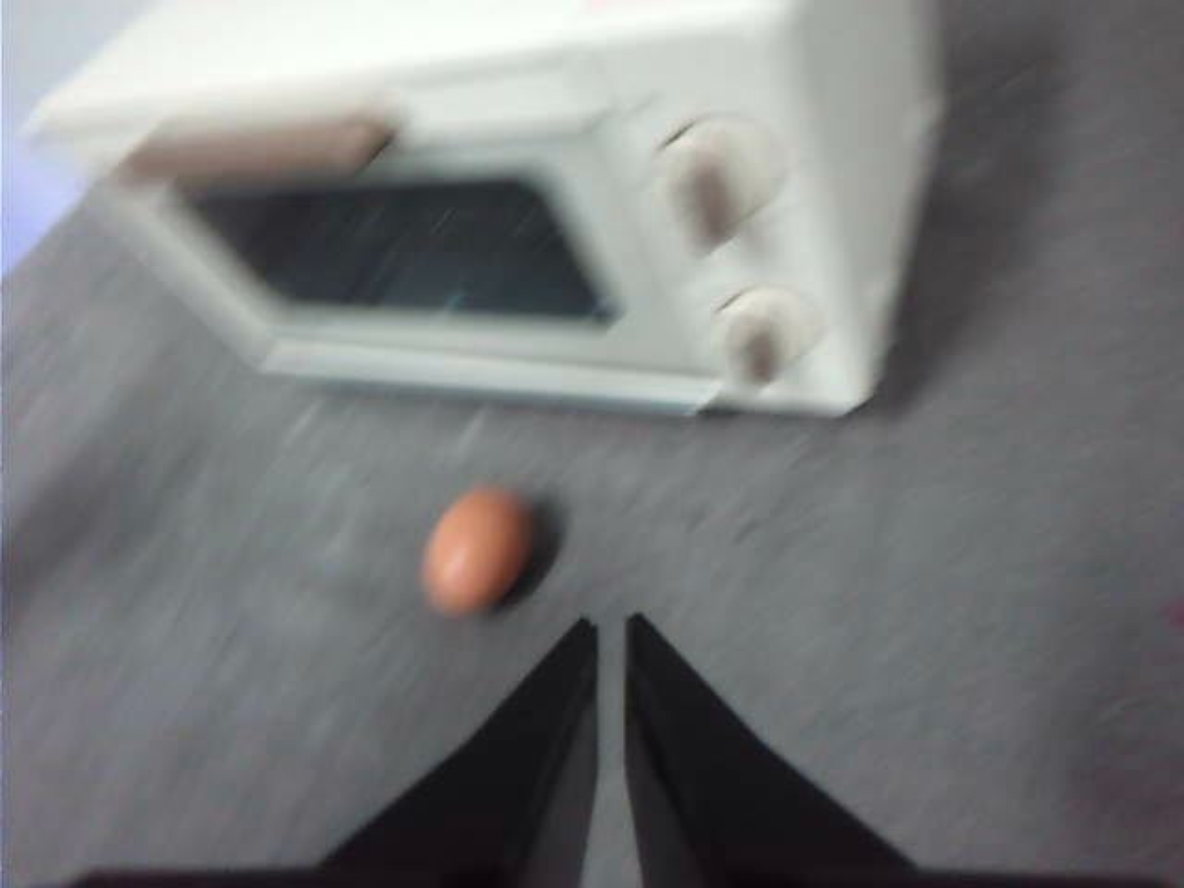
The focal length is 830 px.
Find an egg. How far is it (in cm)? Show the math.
Pixel: (480, 550)
Opposite edges: (443, 613), (511, 490)
Size in pixels = sqrt((511 - 443)^2 + (613 - 490)^2) = 141 px
True size ≈ 6.2 cm
Distance from the camera = focal length * true size / size in pixels = 830 * 6.2 / 141 = 36.5 cm
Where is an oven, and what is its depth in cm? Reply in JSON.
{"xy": [554, 202], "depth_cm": 31.4}
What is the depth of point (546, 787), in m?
0.077
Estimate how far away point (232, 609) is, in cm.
43.5
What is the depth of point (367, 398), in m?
0.504
